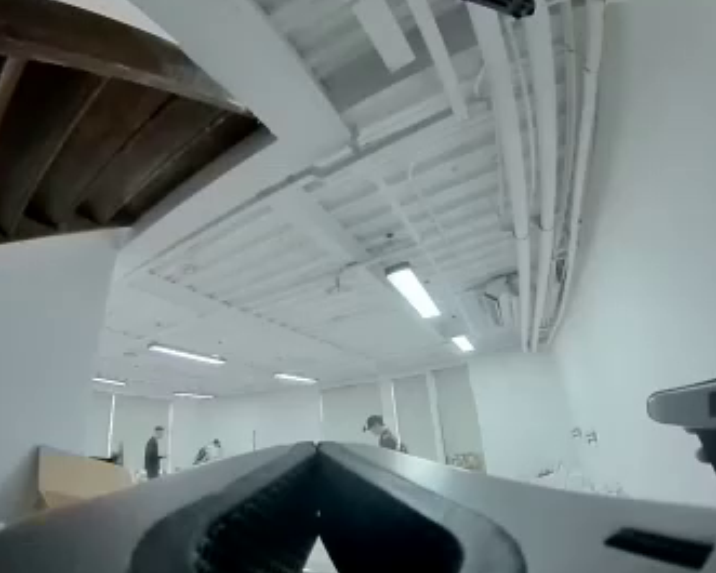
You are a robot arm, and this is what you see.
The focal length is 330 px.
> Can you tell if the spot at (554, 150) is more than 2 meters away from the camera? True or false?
false
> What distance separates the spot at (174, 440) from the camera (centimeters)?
516.7 centimeters
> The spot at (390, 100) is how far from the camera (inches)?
46.7 inches
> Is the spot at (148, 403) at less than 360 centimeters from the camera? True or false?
false
